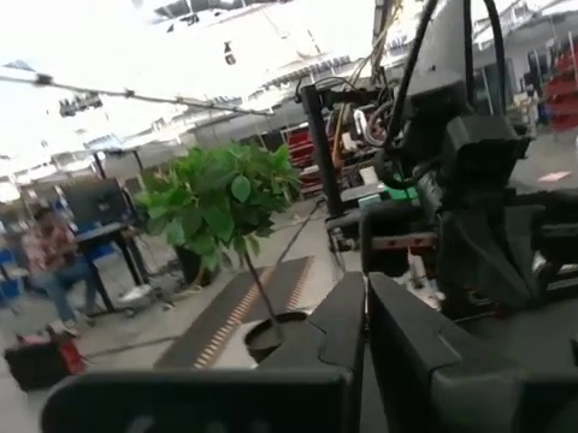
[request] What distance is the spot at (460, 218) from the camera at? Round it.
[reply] 27 centimeters
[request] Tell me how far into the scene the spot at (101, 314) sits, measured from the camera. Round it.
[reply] 445 centimeters
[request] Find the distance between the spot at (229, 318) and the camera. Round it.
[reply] 329 centimeters
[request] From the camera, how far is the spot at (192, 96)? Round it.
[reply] 503 centimeters
